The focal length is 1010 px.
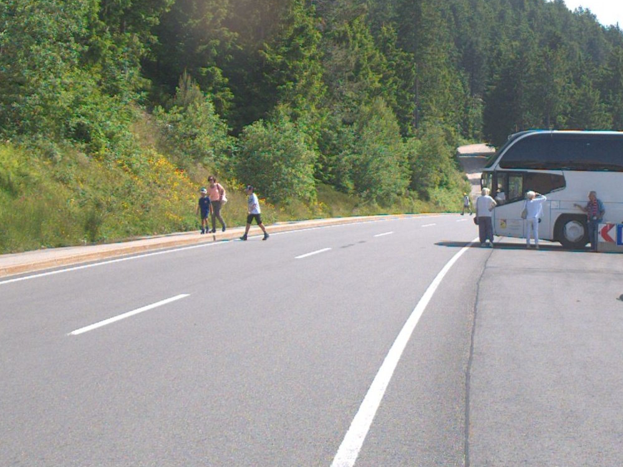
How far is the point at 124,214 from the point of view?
101 ft

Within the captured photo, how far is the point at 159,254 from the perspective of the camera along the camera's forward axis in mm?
23360

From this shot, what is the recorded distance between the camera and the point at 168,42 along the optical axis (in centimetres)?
6041

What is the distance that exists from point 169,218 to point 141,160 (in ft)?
14.7

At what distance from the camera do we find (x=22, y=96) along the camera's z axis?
28.6 m

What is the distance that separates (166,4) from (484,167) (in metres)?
23.0

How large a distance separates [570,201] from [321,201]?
31830 mm

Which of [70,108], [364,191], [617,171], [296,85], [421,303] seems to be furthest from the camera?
[364,191]

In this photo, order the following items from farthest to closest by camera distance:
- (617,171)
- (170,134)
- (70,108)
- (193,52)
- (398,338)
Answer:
1. (193,52)
2. (170,134)
3. (70,108)
4. (617,171)
5. (398,338)

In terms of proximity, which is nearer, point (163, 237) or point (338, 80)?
point (163, 237)

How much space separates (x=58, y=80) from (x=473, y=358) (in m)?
23.3

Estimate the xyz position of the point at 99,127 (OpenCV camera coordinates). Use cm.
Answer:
(-709, -340, 3434)

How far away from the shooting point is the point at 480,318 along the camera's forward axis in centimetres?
1204

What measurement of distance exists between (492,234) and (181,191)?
43.9 feet

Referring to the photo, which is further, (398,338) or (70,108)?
(70,108)

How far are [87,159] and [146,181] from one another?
446 cm

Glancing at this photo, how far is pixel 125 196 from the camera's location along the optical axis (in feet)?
106

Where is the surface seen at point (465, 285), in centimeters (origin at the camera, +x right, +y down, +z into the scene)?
(251, 81, 1634)

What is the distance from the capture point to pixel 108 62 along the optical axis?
36.6 m

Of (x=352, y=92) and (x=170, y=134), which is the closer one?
(x=170, y=134)

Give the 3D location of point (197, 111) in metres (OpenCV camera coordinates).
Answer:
(-4.79, -4.89, 42.83)

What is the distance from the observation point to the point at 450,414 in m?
6.85

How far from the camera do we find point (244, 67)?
57535 mm
